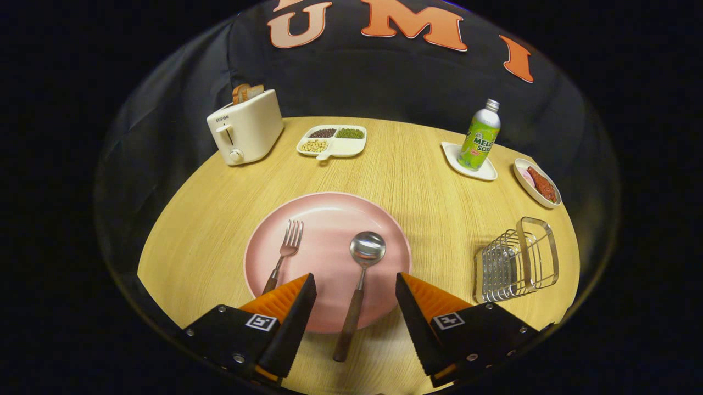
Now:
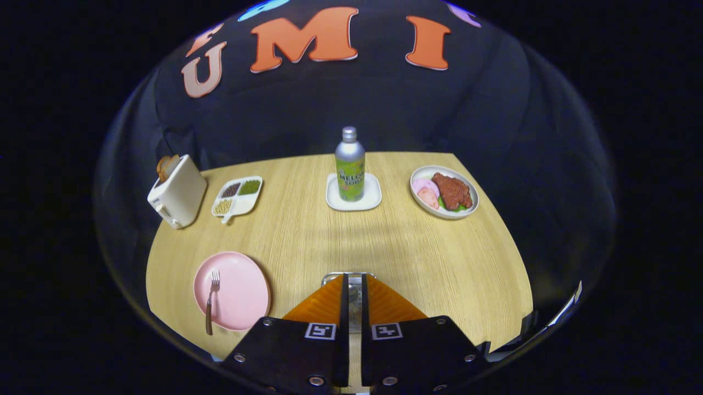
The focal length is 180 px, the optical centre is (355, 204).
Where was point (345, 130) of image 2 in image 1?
[490, 100]
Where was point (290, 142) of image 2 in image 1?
[389, 108]
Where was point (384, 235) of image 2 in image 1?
[506, 207]
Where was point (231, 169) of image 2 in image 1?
[315, 119]
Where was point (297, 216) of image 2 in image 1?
[419, 171]
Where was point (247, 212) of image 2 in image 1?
[352, 155]
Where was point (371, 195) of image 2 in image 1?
[486, 169]
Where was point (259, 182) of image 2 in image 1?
[362, 131]
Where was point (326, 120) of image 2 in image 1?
[430, 97]
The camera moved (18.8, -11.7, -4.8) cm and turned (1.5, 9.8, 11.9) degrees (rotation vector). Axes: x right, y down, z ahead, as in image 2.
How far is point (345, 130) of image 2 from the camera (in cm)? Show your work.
Same point in image 1: (490, 100)
Lens distortion: too large to triangulate
Depth by eye: about 29.4 cm
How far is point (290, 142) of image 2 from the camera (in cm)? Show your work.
Same point in image 1: (389, 108)
Lens distortion: too large to triangulate
Depth by eye: about 60.2 cm
